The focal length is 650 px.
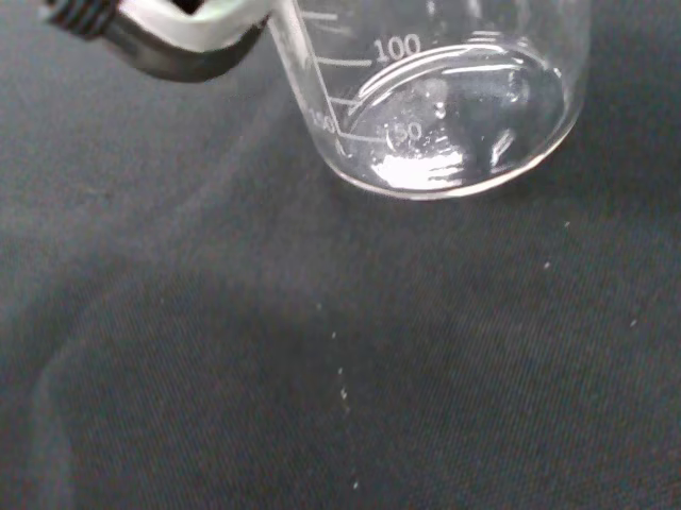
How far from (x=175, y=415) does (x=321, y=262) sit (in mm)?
45

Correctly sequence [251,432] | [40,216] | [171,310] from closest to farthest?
[251,432] < [171,310] < [40,216]

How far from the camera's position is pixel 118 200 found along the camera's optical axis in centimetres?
18.3

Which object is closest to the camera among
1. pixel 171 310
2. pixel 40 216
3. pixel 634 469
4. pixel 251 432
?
pixel 634 469

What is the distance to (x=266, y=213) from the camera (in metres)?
0.16

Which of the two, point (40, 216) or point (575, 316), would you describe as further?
point (40, 216)

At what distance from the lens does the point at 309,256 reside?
0.15 m

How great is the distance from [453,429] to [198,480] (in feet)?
0.16

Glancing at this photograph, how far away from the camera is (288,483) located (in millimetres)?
115

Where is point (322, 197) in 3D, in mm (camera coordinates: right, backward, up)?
(-5, -161, 15)

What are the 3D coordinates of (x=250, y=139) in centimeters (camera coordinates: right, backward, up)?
(-2.6, -18.5, 3.3)

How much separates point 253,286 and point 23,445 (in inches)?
2.26

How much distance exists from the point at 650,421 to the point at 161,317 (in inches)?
4.00

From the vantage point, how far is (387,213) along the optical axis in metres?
0.15

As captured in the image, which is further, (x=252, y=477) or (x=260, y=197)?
(x=260, y=197)

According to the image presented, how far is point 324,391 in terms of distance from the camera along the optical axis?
0.411ft

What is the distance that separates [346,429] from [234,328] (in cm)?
3.6

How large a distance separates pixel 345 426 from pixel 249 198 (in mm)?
71

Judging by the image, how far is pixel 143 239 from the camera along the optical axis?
0.553 feet

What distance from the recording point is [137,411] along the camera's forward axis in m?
0.13

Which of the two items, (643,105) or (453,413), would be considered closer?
(453,413)

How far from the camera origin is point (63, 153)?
0.681ft

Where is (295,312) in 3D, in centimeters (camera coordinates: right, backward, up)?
(-1.0, -13.9, -1.2)
